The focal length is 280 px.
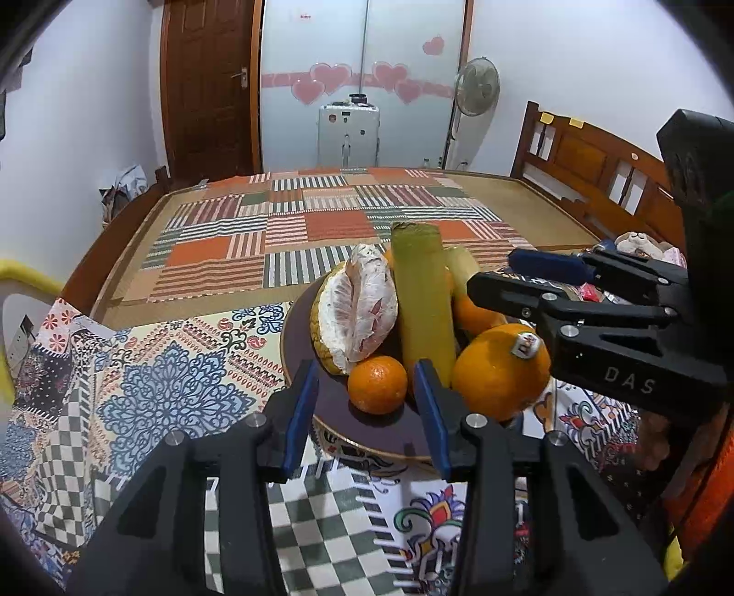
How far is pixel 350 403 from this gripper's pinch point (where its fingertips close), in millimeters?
58

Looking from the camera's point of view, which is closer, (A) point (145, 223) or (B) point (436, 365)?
(B) point (436, 365)

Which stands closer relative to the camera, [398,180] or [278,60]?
[398,180]

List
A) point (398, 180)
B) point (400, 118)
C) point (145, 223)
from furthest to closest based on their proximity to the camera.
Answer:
1. point (400, 118)
2. point (398, 180)
3. point (145, 223)

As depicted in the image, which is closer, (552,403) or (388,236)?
(552,403)

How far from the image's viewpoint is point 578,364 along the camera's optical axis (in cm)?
7.3

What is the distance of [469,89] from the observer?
1.27 m

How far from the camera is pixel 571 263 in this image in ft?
0.43

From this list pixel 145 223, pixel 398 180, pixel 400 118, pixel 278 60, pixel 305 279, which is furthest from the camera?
pixel 400 118

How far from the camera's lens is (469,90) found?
1.28 metres

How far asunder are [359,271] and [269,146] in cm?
197.0

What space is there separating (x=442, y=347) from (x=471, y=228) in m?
0.76

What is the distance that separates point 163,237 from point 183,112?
198.9 cm

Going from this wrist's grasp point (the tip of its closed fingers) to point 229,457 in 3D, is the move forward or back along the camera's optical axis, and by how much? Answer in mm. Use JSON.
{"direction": "back", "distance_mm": 71}

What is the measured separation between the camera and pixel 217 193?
926 millimetres

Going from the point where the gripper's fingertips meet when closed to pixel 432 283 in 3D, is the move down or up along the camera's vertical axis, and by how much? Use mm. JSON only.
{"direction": "up", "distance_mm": 42}

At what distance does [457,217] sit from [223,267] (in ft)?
2.34

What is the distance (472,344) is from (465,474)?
9.5cm

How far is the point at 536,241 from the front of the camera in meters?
0.83

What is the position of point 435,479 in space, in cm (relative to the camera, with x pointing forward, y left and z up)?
(14.5, -4.2, -11.5)

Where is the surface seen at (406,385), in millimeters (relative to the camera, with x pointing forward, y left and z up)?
(164, -23, -55)

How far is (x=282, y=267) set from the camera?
60.5 cm

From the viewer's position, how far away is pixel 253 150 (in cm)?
166.1

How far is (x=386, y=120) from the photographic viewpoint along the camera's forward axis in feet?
5.88

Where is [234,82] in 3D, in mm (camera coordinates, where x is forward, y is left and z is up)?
(1672, 1127, 1801)

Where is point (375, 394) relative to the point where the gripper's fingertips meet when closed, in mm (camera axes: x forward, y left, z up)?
(23, -5, -22)

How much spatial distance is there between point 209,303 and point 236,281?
8.1 centimetres
